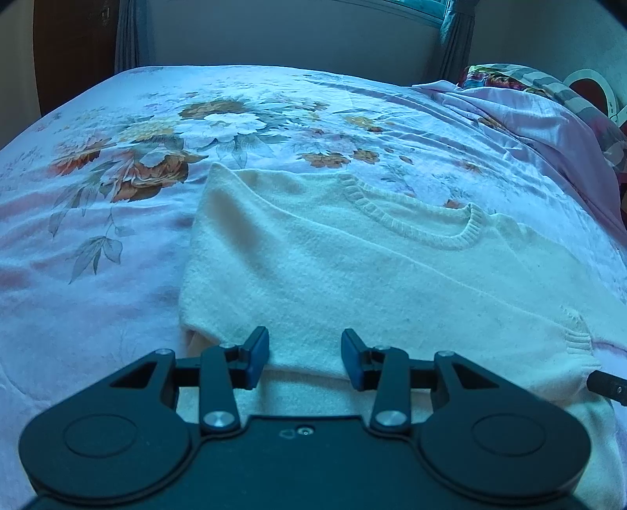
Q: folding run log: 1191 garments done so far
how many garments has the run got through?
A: The run has done 1191 garments so far.
Q: Please verify whether the lens is less than 8 centimetres from point (x=74, y=353). Answer yes or no.
A: No
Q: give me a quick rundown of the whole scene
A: A bedroom with a bed covered in a pale floral sheet, and a light knit garment lying partly folded on top. A black two-fingered gripper is in the foreground. There are curtains and part of a window in the background.
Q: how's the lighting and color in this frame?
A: Dim, with a strong blue-cyan cast
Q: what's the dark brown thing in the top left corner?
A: It looks like a dark wooden door or panel against the wall.
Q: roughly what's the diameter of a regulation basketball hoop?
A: A regulation basketball hoop is 18 inches across, about 46 cm.
